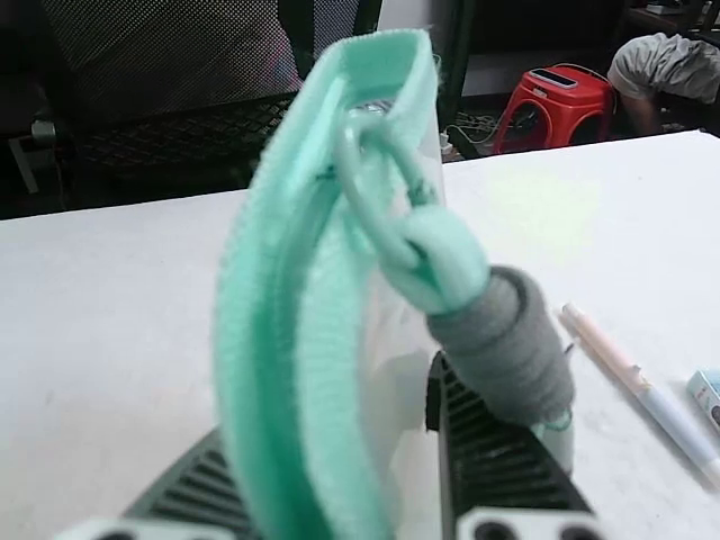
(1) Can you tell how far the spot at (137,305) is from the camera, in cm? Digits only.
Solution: 36.4
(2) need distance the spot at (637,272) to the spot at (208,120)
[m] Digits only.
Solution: 0.532
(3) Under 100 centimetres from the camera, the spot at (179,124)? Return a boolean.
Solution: true
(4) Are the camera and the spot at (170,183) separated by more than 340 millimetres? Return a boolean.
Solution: true
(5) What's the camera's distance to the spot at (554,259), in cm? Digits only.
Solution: 42.5
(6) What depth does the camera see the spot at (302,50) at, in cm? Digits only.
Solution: 69.5
